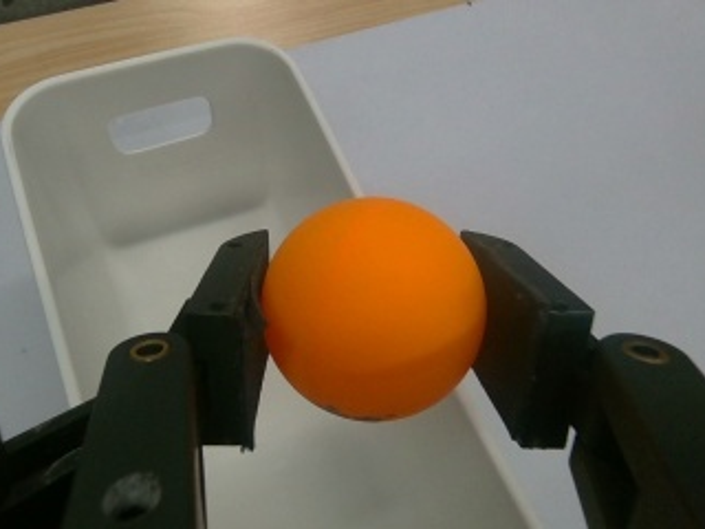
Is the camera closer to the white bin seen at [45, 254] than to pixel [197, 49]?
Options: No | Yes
Yes
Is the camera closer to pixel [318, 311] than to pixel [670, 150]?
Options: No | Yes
Yes
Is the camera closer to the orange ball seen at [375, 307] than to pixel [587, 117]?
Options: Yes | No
Yes
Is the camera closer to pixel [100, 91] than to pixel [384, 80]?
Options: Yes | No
Yes
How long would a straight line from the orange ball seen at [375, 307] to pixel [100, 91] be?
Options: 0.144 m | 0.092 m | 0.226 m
0.144 m
